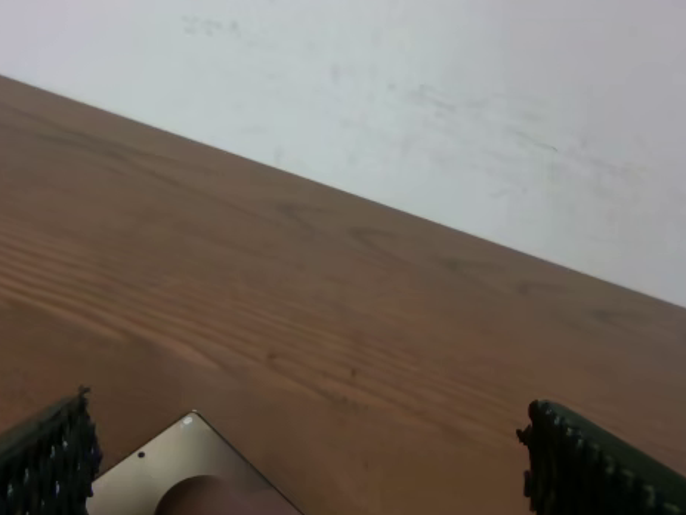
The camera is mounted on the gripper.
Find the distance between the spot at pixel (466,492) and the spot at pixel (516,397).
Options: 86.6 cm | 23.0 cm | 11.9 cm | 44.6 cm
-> 11.9 cm
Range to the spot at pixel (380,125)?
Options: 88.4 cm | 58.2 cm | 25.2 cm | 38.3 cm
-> 58.2 cm
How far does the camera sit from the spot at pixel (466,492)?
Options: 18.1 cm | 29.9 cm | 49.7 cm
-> 29.9 cm
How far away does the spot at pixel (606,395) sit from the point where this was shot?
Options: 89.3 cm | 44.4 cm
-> 44.4 cm
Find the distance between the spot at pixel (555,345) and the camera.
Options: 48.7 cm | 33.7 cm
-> 48.7 cm
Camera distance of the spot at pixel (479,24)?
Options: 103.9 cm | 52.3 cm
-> 52.3 cm
